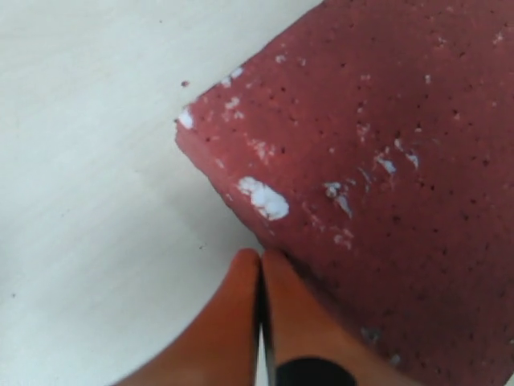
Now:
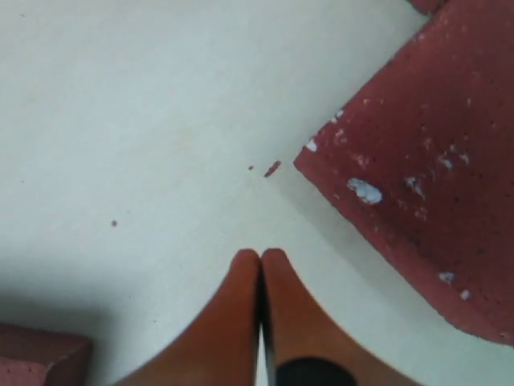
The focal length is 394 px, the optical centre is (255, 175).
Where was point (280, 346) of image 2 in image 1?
on the gripper
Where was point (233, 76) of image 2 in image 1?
out of view
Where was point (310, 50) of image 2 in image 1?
out of view
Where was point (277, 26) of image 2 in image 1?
out of view
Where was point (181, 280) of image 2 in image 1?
[61, 228]
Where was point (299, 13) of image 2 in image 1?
out of view
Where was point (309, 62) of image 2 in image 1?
out of view
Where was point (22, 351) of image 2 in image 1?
out of view
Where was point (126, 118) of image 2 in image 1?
out of view
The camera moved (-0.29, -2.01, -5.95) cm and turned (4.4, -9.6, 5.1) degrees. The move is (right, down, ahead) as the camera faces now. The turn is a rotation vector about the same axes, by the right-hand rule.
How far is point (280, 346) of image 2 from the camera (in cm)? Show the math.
Match in image 1: it moves with the camera, so can't triangulate
Estimated depth ≈ 6.9 cm
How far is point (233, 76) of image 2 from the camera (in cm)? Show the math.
Match in image 1: out of view, so can't triangulate
Estimated depth ≈ 22.3 cm
